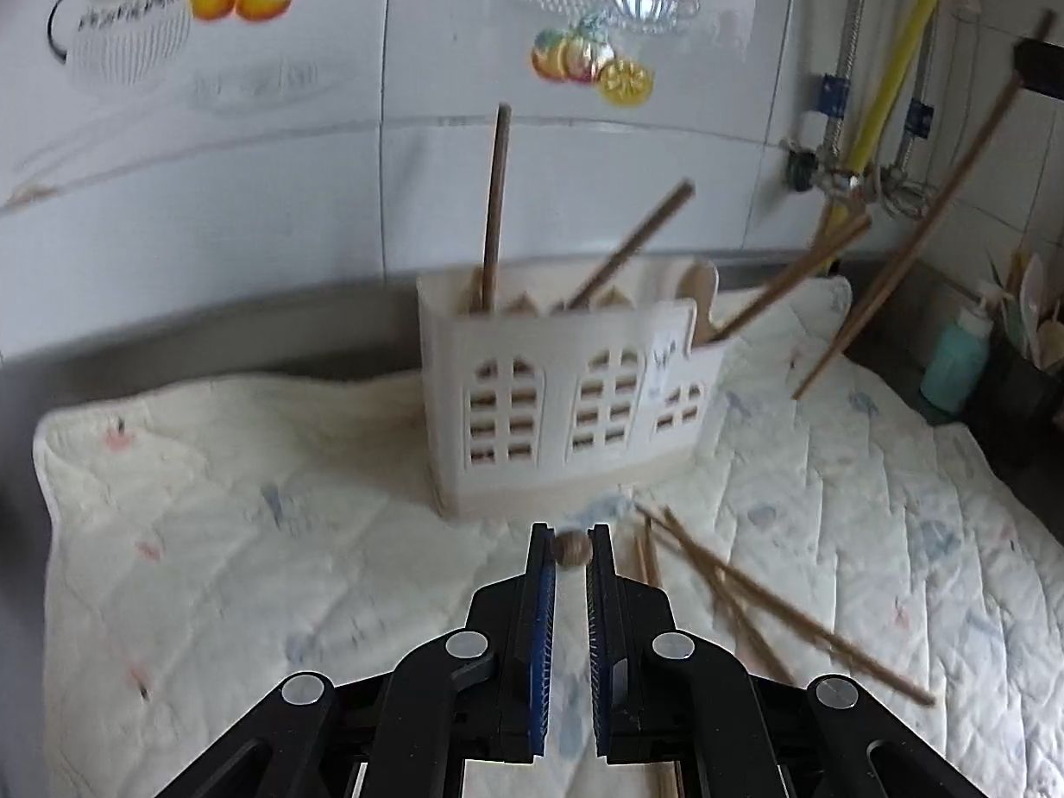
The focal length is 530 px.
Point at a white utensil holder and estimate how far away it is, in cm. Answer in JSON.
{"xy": [550, 411], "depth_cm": 29.9}
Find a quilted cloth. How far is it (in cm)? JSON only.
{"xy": [244, 531], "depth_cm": 28.9}
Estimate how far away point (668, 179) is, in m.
0.406
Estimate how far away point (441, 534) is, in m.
0.317
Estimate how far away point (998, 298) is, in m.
0.450
